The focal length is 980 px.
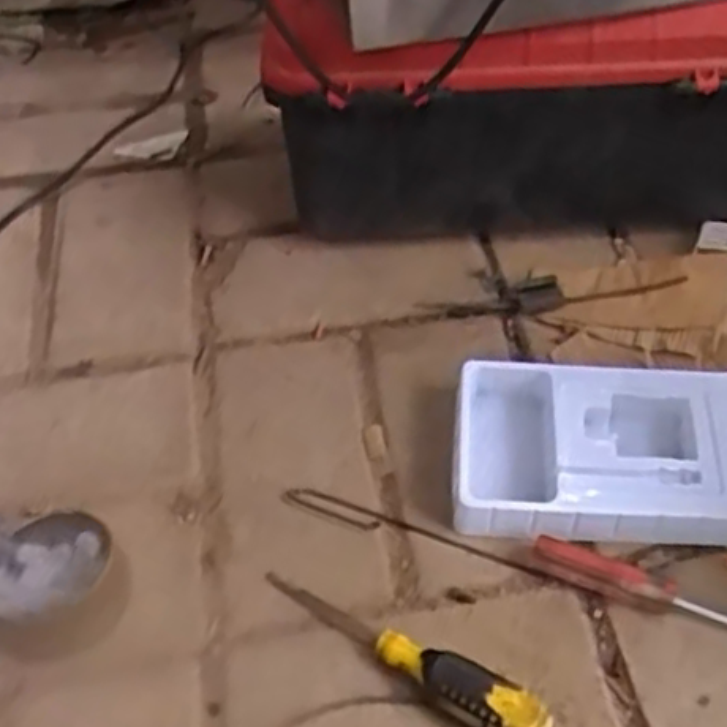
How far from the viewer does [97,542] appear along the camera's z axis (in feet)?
1.73

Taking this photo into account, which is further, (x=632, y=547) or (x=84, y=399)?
(x=84, y=399)

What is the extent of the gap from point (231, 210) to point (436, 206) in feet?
0.54

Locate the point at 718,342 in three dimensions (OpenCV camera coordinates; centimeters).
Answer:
(23.0, -1.3, 61.5)

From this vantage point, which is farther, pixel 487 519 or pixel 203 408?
pixel 203 408

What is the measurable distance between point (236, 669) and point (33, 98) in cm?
57.5

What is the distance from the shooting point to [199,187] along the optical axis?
770 millimetres

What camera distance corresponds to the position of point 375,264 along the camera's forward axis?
0.69 meters

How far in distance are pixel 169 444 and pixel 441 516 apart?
0.17m

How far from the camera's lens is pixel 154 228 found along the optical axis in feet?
2.41

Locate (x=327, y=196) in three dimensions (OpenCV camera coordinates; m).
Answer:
(-0.024, -0.114, 0.668)

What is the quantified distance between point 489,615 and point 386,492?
0.312 ft

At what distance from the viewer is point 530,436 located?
59.0 cm

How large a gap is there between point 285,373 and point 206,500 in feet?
0.32

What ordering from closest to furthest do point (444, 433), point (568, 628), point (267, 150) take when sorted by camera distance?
point (568, 628) → point (444, 433) → point (267, 150)

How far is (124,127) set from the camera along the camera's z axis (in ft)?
2.71

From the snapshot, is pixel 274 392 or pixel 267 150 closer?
pixel 274 392

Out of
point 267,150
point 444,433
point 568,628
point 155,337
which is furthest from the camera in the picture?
point 267,150

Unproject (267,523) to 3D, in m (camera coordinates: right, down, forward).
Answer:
(-0.052, 0.088, 0.569)

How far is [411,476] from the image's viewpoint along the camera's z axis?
23.12 inches

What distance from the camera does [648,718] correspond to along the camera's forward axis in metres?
0.49

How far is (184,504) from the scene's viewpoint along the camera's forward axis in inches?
22.98

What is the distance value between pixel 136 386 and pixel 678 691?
1.192 feet
